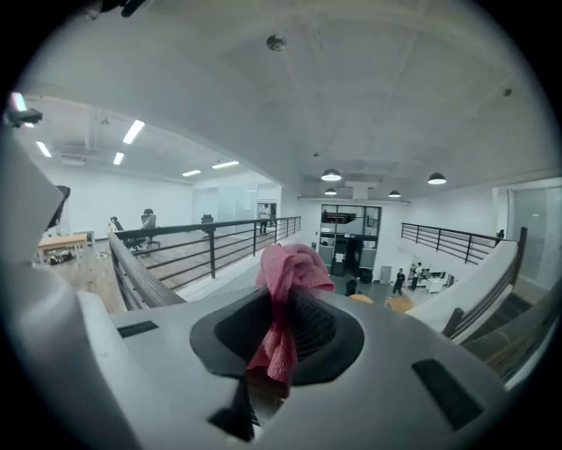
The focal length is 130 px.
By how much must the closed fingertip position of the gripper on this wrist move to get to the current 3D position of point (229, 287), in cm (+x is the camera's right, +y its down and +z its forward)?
(-82.8, 101.4, 182.8)

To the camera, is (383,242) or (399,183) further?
(383,242)

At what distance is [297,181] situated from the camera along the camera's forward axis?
239.95 inches

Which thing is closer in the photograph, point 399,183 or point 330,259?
point 399,183

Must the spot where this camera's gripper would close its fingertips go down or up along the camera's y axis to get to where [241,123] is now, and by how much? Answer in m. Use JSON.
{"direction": "up", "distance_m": 1.843}

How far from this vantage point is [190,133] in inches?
49.36

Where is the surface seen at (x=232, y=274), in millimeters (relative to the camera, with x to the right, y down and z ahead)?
(-861, 928, 2159)

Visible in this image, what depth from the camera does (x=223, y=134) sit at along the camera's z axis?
67.59 inches

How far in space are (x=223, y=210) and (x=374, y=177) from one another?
24.701ft

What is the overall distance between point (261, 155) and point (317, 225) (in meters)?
5.835

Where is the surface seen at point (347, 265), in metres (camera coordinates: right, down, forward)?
(4.223, 2.820, 7.746)

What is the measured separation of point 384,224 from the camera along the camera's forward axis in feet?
21.343

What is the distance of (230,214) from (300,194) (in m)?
3.827

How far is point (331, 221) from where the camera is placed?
775.4 cm

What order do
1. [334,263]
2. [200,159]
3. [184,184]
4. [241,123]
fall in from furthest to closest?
1. [334,263]
2. [184,184]
3. [200,159]
4. [241,123]

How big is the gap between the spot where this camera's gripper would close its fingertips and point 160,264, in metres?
1.780

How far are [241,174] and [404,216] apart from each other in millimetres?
8928

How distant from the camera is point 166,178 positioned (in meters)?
5.252

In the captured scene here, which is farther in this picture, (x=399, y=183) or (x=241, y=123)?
(x=399, y=183)

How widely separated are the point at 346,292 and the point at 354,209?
4687 mm

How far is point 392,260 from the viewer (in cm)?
630.3

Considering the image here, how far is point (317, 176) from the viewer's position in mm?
6765

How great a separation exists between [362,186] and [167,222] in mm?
9597

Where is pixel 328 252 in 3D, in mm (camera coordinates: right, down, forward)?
(2952, 1917, 7853)

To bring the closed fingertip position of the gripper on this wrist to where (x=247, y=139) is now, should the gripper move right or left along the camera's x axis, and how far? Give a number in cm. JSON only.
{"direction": "left", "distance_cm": 64.9}

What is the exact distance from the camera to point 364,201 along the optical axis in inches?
267.10

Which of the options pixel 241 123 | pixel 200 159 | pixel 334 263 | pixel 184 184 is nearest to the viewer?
pixel 241 123
